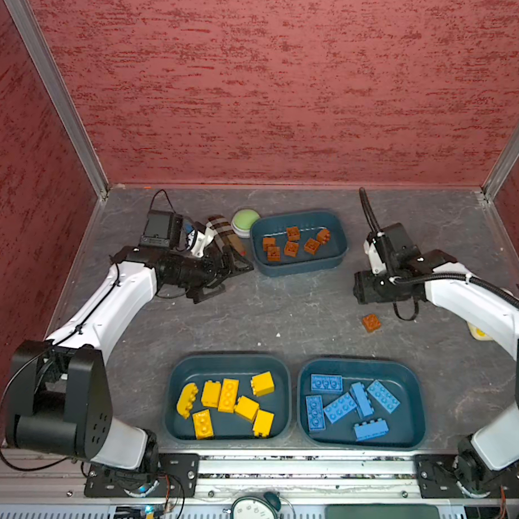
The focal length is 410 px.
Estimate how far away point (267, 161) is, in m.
1.20
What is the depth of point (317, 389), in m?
0.84
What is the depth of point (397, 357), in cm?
90.9
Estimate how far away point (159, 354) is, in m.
0.91
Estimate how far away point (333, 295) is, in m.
1.01
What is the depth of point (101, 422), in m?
0.47
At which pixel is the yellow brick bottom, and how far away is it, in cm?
(262, 425), 78.5 cm
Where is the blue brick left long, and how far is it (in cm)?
(315, 404), 84.4 cm
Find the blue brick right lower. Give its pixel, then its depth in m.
(377, 389), 0.853 m
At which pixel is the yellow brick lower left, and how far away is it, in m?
(211, 393), 0.825 m
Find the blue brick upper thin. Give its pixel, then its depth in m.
(329, 382), 0.849 m
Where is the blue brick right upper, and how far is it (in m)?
(362, 403), 0.816 m
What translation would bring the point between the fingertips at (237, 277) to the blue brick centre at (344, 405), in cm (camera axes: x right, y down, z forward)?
21.9, 25.3, -3.8
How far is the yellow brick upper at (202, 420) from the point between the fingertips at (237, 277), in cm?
28.9
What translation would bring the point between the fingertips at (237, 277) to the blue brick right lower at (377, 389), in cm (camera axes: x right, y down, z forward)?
29.5, 23.4, -0.4
